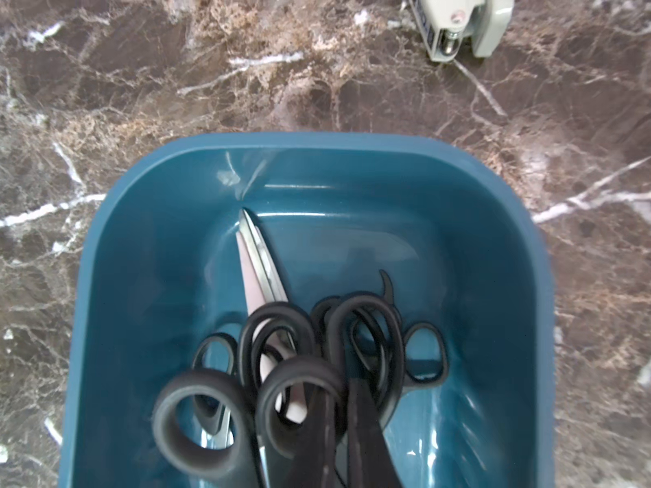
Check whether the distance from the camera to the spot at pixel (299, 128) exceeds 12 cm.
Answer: Yes
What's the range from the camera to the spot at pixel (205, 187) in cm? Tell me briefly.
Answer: The camera is 12.8 cm from the spot at pixel (205, 187).
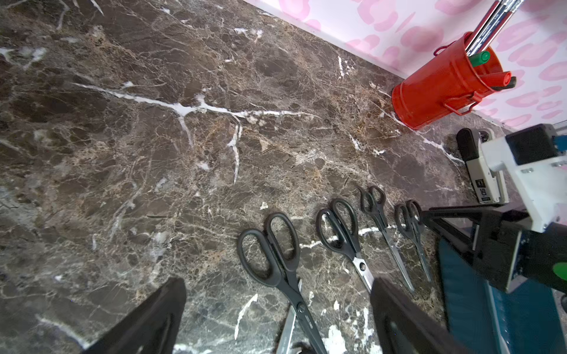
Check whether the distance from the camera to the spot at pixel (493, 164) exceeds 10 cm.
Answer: Yes
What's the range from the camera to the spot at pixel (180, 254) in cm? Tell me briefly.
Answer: The camera is 19.8 cm from the spot at pixel (180, 254).
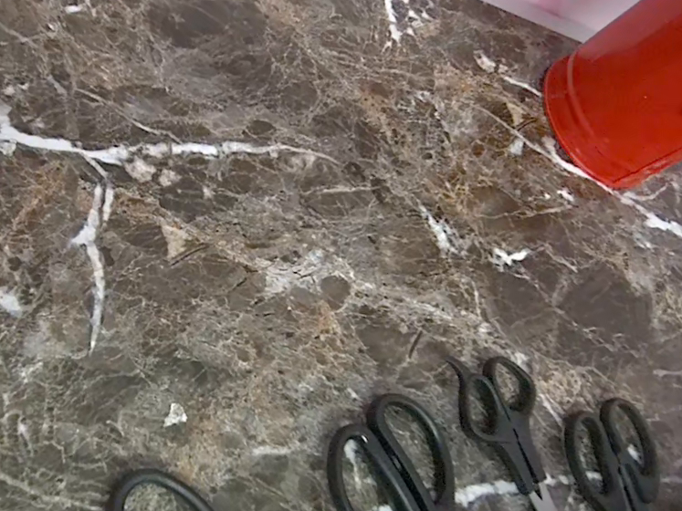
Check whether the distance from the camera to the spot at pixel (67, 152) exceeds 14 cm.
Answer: Yes
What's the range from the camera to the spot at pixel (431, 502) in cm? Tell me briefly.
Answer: The camera is 28.7 cm from the spot at pixel (431, 502).
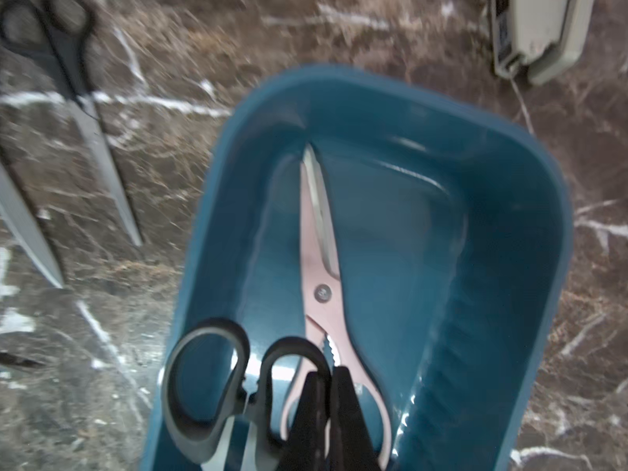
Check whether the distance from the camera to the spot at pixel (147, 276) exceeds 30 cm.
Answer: No
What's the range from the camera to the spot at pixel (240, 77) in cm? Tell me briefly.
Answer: The camera is 17.4 cm from the spot at pixel (240, 77).
